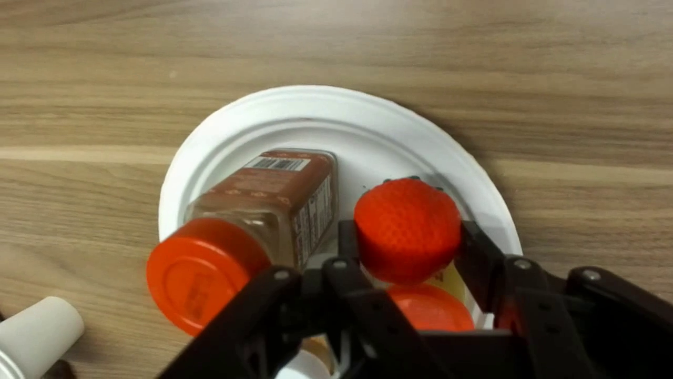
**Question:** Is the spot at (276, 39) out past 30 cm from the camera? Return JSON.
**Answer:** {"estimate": false}

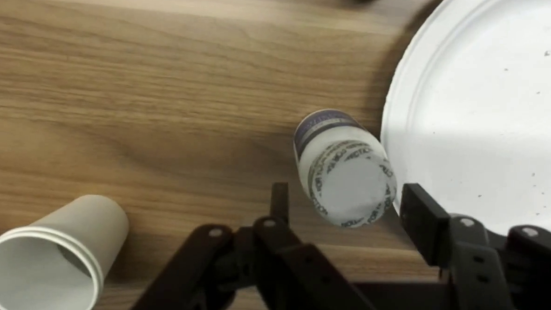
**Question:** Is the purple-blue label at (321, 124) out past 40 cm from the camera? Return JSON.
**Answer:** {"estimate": false}

